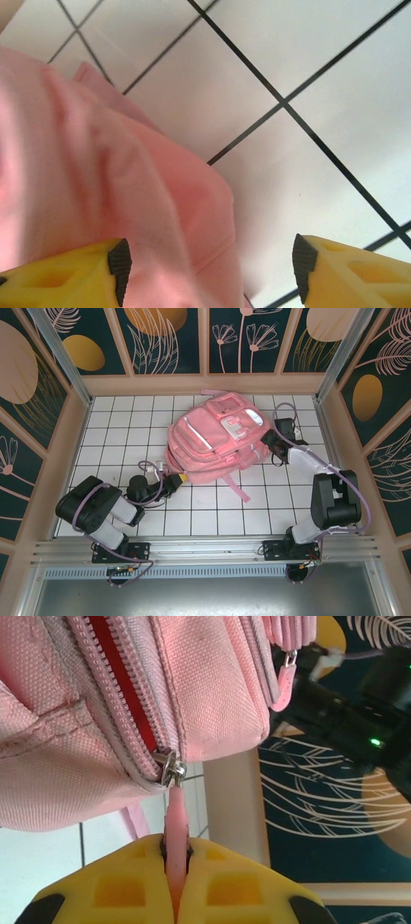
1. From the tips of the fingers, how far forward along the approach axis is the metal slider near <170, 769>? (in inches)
0.9
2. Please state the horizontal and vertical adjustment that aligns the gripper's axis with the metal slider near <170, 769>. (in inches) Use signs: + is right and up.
[0.0, 0.5]
